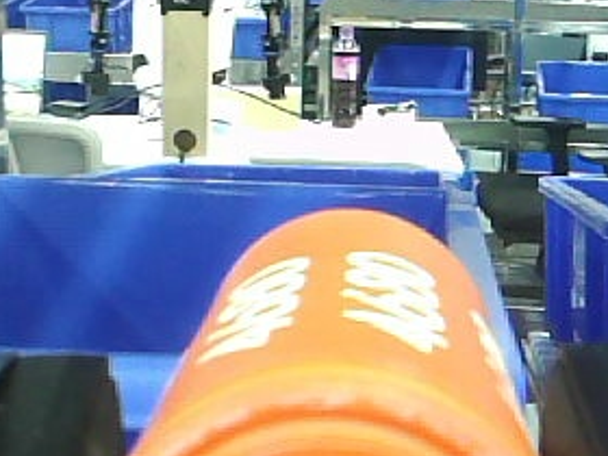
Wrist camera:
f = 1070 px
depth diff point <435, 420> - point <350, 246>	-6.2 centimeters
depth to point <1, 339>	73.8 centimeters
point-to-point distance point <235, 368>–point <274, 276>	3.9 centimeters
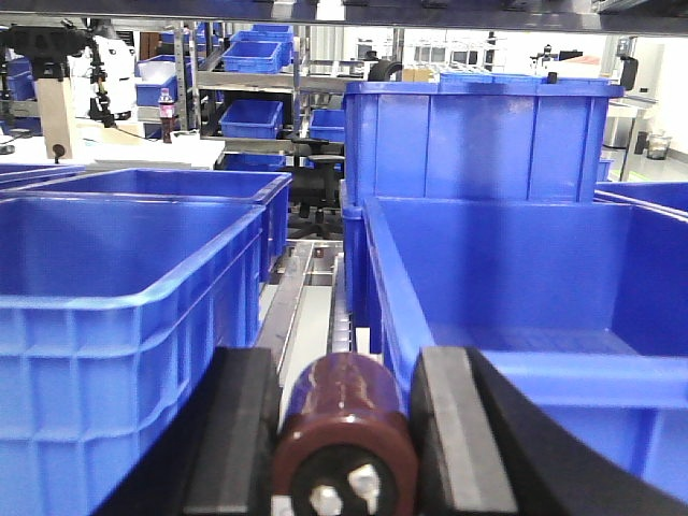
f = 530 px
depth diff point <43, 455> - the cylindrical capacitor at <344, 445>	19.9 centimeters
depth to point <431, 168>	68.9 centimeters
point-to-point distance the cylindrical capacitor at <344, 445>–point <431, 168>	62.0 centimeters
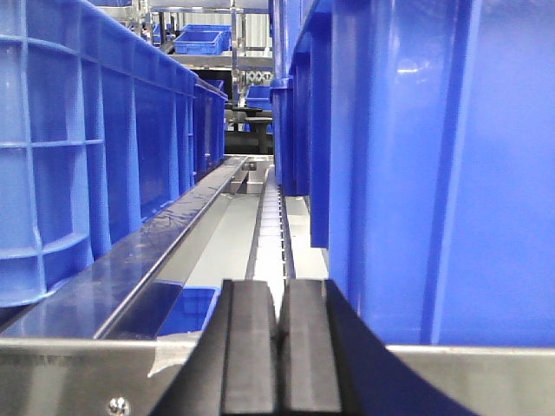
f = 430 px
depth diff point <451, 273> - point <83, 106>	-6.5 centimeters
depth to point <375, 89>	17.1 centimeters
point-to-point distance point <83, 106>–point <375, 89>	17.2 centimeters
